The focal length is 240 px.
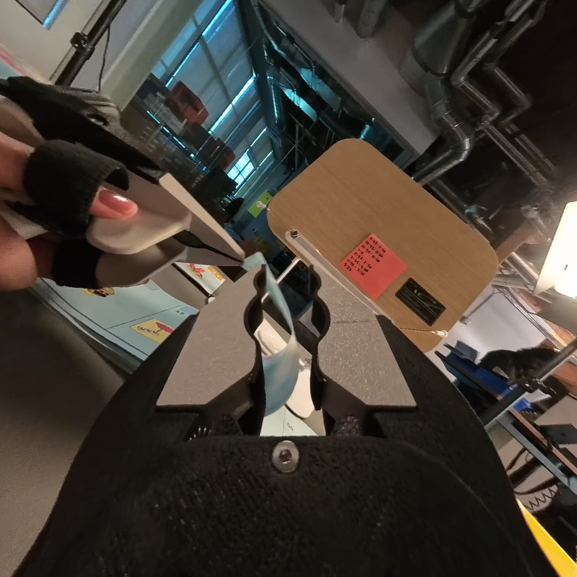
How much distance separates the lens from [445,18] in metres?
1.82

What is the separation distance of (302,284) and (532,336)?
439.1 cm

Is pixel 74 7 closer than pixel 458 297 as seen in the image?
No

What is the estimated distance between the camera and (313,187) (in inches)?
15.87

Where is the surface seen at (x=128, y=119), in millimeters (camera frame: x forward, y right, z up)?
(2930, -1940, 2046)

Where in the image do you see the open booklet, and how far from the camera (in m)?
(125,312), 0.215 m

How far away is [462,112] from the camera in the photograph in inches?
89.66

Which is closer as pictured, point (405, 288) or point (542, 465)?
point (405, 288)

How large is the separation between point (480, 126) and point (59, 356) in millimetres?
3187

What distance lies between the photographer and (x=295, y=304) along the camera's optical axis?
443.4 cm

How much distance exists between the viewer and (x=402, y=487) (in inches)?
1.80

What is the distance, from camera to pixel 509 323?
14.865 feet

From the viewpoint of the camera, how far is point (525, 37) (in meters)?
1.99

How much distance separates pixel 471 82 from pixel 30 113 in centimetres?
303.8

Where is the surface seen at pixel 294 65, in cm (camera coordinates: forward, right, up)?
(329.6, 8.8, 303.8)

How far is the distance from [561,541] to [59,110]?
457.0 centimetres

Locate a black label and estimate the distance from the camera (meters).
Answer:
[420, 302], 0.368 meters

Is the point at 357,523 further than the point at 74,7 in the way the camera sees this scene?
No

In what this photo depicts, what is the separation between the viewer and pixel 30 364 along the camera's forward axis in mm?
136
